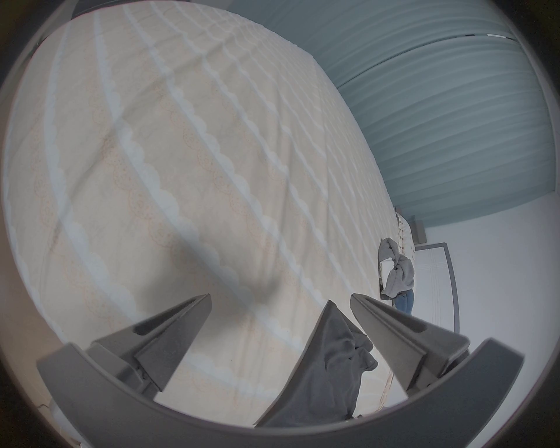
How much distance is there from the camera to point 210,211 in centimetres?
13.6

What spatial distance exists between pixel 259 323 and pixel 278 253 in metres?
0.08

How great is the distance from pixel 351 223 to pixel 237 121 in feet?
1.07

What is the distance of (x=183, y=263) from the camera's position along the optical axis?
110 millimetres

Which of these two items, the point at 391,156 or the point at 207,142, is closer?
the point at 207,142

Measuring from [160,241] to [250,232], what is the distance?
0.09 m

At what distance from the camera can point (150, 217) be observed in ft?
0.32

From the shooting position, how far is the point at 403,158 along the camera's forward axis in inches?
42.49

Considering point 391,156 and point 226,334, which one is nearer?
point 226,334

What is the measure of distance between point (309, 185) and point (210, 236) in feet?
0.61

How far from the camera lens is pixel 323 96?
484 millimetres

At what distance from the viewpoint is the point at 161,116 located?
0.363 feet

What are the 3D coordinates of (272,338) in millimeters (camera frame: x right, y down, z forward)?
(-8, 132, 150)

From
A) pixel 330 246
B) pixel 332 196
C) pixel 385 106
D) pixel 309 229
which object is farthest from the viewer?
pixel 385 106

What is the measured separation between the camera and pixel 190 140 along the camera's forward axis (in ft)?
0.43

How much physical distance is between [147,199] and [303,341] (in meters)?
0.25

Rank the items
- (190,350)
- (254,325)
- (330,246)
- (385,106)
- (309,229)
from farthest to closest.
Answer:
(385,106), (330,246), (309,229), (254,325), (190,350)

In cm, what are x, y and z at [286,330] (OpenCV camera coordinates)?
(0.9, 13.3, 16.6)

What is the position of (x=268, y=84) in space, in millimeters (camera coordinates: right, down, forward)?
(-23, -287, 242)

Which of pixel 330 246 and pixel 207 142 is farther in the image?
pixel 330 246

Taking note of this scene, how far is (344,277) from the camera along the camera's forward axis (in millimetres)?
287

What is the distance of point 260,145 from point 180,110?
111mm

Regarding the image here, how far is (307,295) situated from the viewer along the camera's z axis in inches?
8.04
